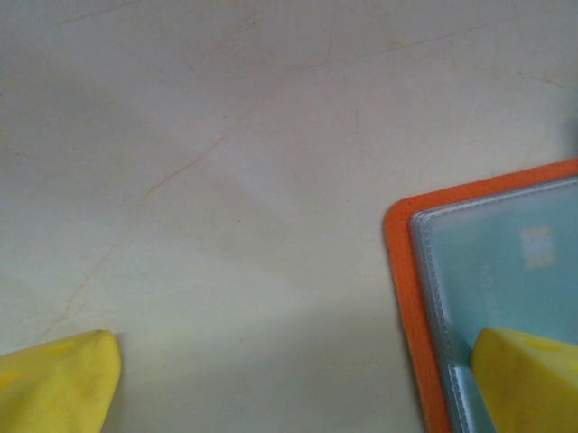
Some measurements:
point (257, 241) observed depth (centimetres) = 9.5
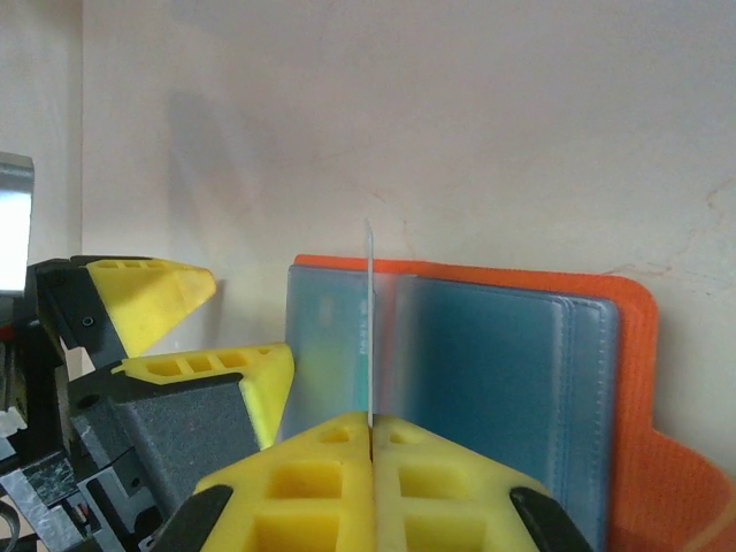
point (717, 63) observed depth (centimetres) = 9.0
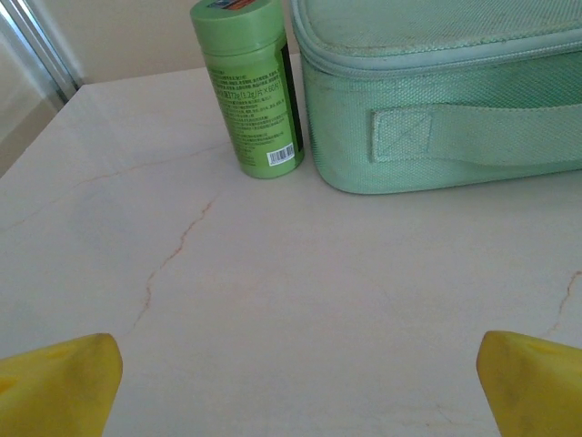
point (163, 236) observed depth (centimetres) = 23.1
